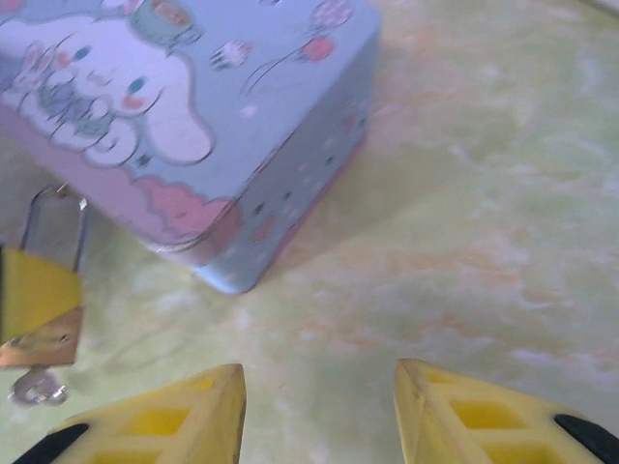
The camera depth at the spot at (296, 136) is 137 millimetres.
From the camera's viewpoint, the closer of the spot at (223, 273) and the spot at (487, 200) is the spot at (223, 273).
The estimated depth of the spot at (372, 225) from the camera is 197 millimetres.
Looking at the spot at (297, 111) and the spot at (274, 381), what sits nearer the lens is the spot at (297, 111).
